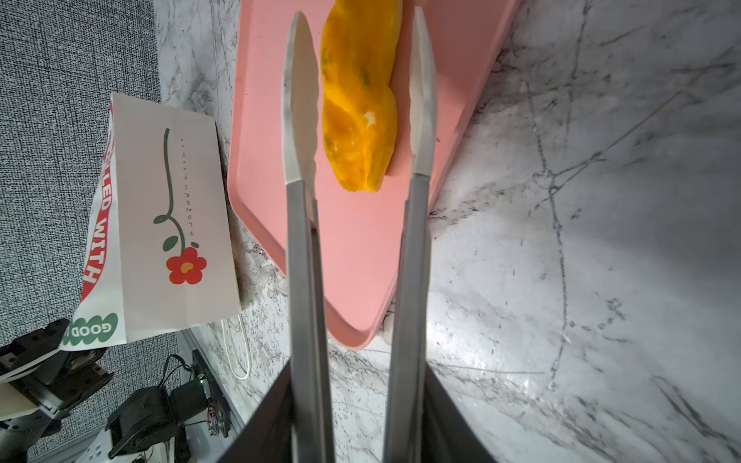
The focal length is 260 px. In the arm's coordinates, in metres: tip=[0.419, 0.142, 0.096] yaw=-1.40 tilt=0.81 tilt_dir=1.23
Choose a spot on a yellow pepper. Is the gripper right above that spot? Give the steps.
Yellow pepper: pixel (359, 105)
Spot straight below the gripper: (451, 299)
Offset right in the picture: about -0.041 m
Offset up in the picture: about 0.105 m
Picture right, in the arm's axes = (cos(yaw), sin(yaw)) = (cos(-1.40), sin(-1.40)) = (0.170, -0.985)
Picture up, in the arm's axes = (-sin(yaw), cos(yaw)) = (0.985, 0.170)
Move = offset right * picture right + offset up * picture up = -0.041 * (0.170, -0.985) + 0.105 * (0.985, 0.170) = (0.096, 0.058) m
Target = tip + move = (0.419, 0.142) + (0.096, 0.058) = (0.515, 0.200) m
Length of the move = sqrt(0.096^2 + 0.058^2) = 0.112 m
Lined up (within 0.02 m)? 0.112 >= 0.02, so no
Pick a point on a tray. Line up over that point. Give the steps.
Tray: pixel (352, 257)
Spot straight below the gripper: (451, 299)
Offset right in the picture: about -0.082 m
Offset up in the picture: about 0.012 m
Picture right, in the arm's axes = (cos(yaw), sin(yaw)) = (cos(-1.40), sin(-1.40)) = (0.170, -0.985)
Picture up, in the arm's axes = (-sin(yaw), cos(yaw)) = (0.985, 0.170)
Move = offset right * picture right + offset up * picture up = -0.082 * (0.170, -0.985) + 0.012 * (0.985, 0.170) = (-0.002, 0.083) m
Target = tip + move = (0.419, 0.142) + (-0.002, 0.083) = (0.417, 0.225) m
Length of the move = sqrt((-0.002)^2 + 0.083^2) = 0.083 m
Lined up before moving (within 0.02 m)? 0.083 >= 0.02, so no
